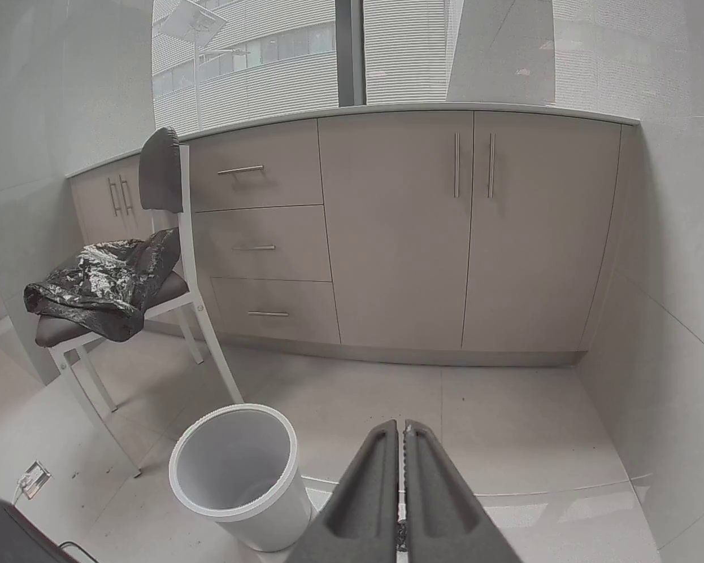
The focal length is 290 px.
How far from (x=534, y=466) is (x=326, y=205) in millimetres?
842

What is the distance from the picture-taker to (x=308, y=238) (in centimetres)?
80.7

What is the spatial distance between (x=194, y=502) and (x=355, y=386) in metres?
0.594

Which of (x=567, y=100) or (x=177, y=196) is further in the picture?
(x=567, y=100)

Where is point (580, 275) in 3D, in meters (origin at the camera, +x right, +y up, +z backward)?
(0.601, 0.010, -0.633)

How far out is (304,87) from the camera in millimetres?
1089

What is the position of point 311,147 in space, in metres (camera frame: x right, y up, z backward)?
(-0.107, 0.334, -0.697)

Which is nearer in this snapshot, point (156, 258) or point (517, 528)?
point (517, 528)

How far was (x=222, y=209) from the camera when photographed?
2.760 ft

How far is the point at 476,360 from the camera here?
0.892 m

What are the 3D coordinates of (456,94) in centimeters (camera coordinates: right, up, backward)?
(37.7, 70.4, -92.9)

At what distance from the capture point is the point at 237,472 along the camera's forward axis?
0.563 metres

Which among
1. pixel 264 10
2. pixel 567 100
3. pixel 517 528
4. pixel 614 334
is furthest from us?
pixel 264 10

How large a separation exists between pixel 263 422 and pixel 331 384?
0.403m

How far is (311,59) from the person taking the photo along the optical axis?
103.0cm

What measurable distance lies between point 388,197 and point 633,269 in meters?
0.639

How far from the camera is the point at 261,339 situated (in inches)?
43.48

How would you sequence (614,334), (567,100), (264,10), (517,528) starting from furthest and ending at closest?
(264,10)
(567,100)
(614,334)
(517,528)

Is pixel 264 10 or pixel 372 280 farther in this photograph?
pixel 264 10

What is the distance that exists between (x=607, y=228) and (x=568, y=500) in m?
0.667

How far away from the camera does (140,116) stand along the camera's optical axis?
4.217 ft

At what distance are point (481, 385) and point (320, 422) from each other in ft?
1.640

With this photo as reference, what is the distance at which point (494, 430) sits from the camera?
676 millimetres
